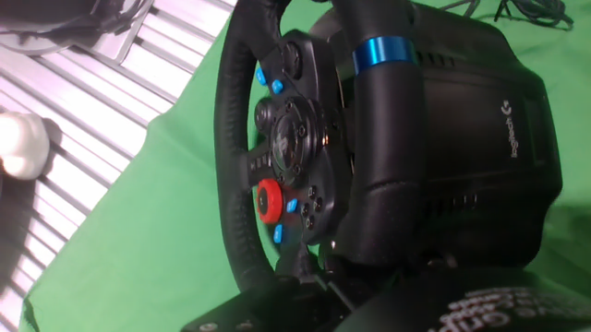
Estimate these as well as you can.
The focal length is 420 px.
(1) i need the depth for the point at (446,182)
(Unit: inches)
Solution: 9.9
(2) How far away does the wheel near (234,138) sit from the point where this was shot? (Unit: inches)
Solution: 12.7
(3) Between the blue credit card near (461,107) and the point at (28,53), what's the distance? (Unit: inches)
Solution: Not in this picture
